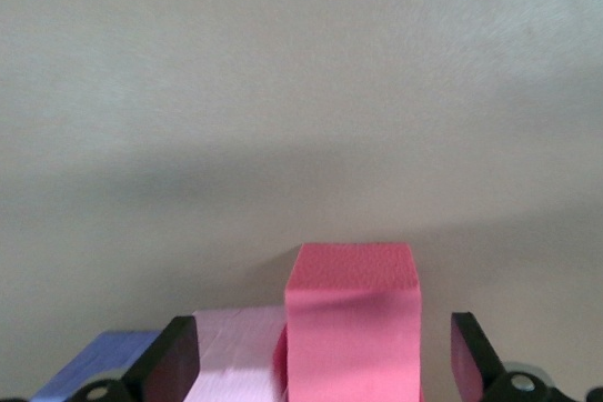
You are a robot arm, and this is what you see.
Prompt: How far forward of the tool tip is the pink block near (353, 294), along the tool axis?
Response: 0.7 in

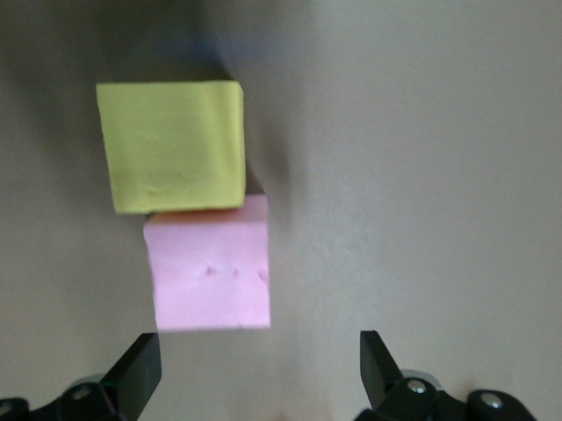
Prompt: How far forward of the tool tip is the pink block, along the tool axis?
Response: 0.4 in

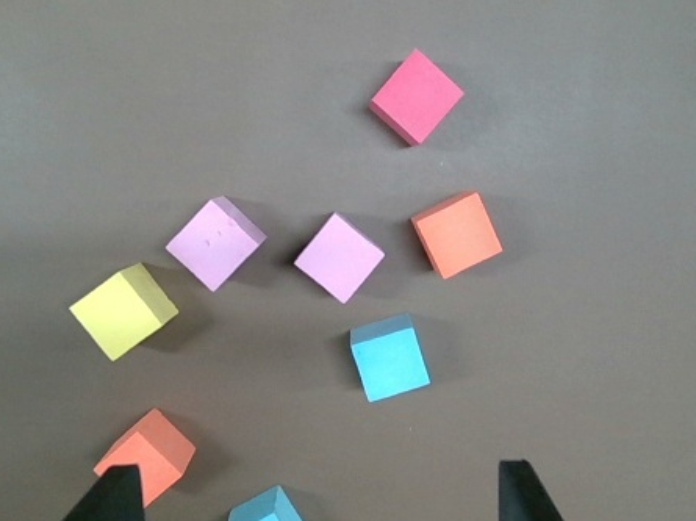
Prompt: How far forward of the tool tip is the yellow cube, along the tool axis?
Response: 15.2 in

